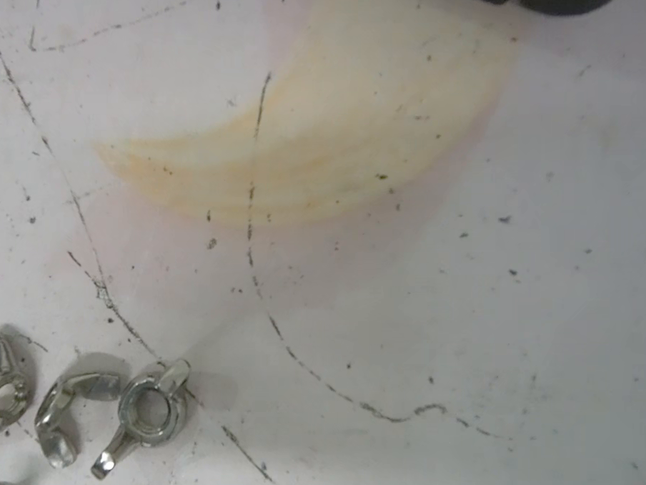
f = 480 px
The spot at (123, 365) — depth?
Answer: Somewhere near 13.9 centimeters.
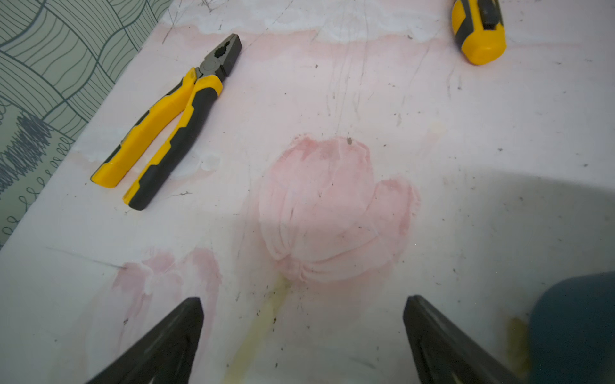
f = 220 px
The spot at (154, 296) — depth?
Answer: Somewhere near 14.6 centimeters.
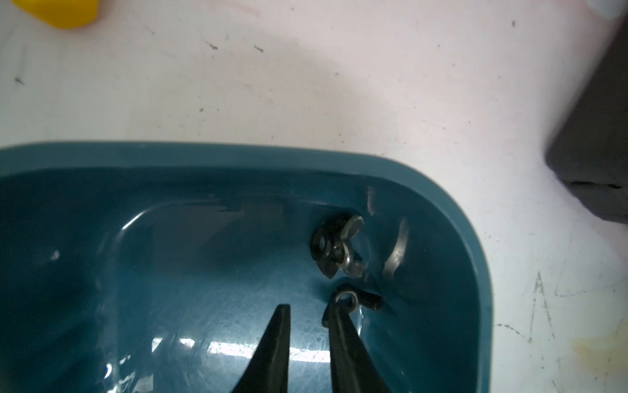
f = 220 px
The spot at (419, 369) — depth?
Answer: Somewhere near 9.8 centimeters.
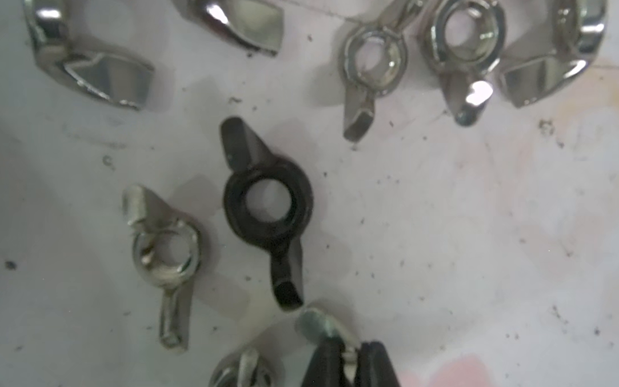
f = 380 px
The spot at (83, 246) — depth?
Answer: Somewhere near 9.8 centimeters.
